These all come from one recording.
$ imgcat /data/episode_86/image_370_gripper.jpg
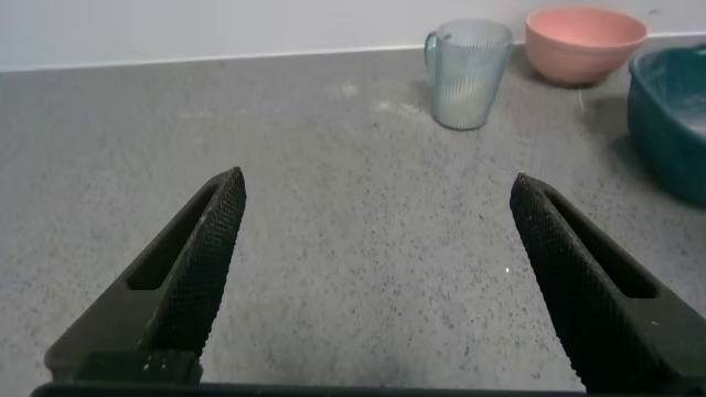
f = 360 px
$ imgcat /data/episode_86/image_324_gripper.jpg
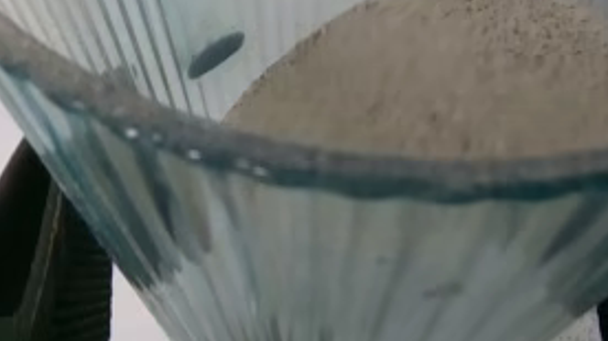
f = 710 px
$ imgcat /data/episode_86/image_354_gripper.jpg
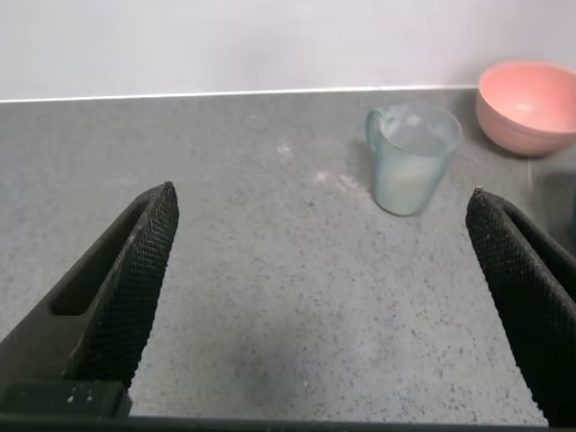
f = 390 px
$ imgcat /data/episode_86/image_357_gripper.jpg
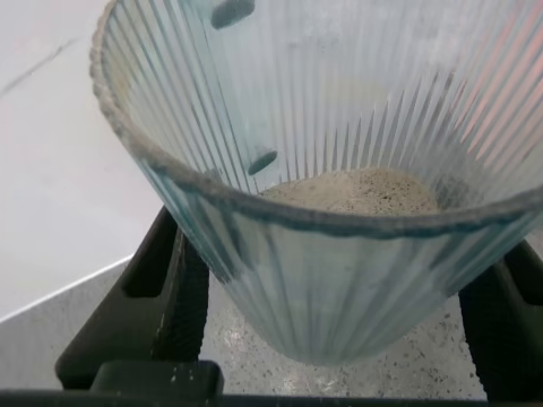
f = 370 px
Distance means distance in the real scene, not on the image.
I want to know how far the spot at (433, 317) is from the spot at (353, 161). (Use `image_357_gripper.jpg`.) 16.3 centimeters
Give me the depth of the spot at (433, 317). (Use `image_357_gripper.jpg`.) 25.4 centimeters
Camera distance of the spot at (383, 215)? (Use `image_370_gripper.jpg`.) 35.5 centimeters
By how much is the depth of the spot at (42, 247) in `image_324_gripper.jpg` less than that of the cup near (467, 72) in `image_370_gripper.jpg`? 30.7 centimeters
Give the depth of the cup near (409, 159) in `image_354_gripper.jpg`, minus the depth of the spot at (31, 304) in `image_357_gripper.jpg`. -16.0 centimeters
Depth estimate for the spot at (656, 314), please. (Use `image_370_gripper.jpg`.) 7.0 centimeters
